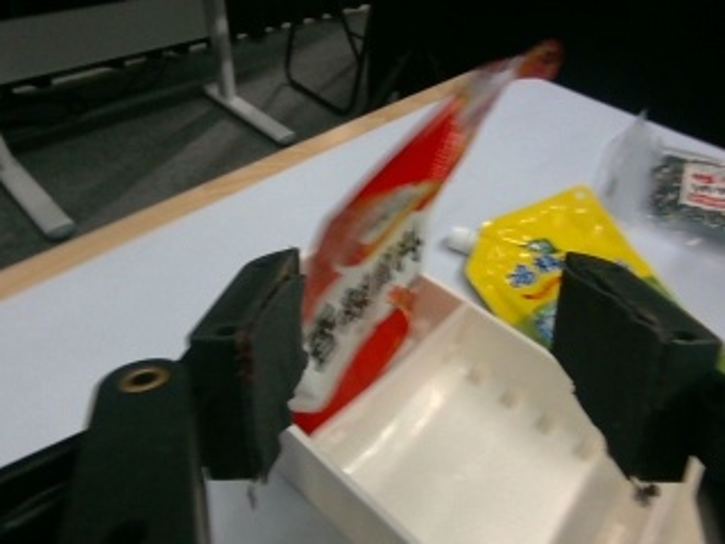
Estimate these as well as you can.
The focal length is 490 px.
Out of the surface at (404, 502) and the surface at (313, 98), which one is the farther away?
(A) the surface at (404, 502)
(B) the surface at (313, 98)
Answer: B
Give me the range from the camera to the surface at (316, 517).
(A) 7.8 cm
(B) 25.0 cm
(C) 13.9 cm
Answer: B
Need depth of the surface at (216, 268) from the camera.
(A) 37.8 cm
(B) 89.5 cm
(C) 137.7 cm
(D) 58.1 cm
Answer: A
